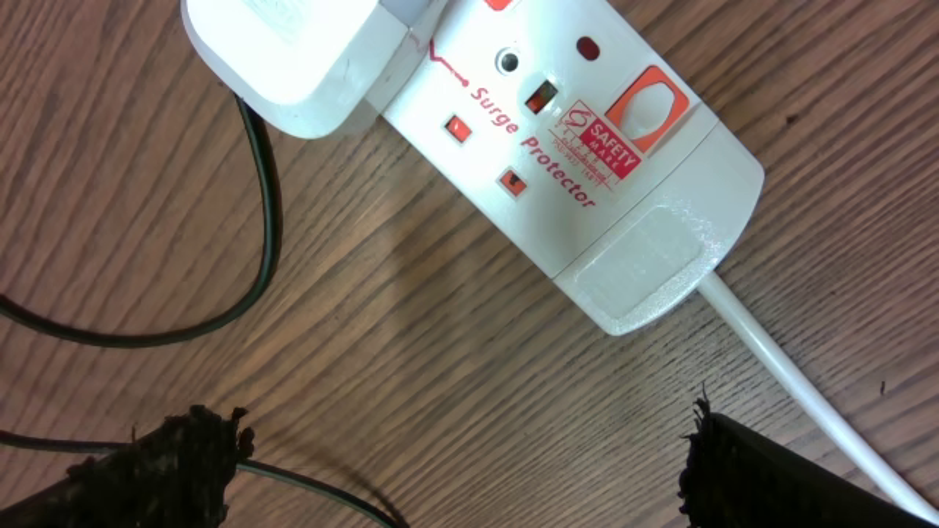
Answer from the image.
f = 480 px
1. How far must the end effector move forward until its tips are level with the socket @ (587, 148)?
About 6.1 cm
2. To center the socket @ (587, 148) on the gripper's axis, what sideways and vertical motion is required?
Right: 3.4 cm / up: 4.5 cm
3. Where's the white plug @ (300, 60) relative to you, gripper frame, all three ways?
Left: 3.7 cm / up: 6.8 cm / forward: 4.2 cm
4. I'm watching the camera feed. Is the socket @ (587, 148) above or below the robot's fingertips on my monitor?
Above
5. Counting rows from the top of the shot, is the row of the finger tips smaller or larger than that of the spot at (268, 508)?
Smaller
